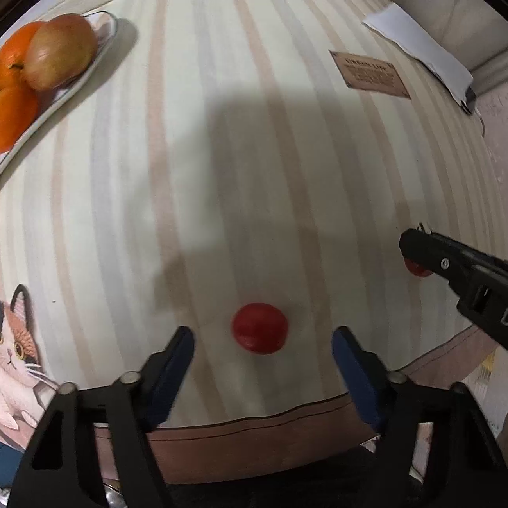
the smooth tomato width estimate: 0.035 m
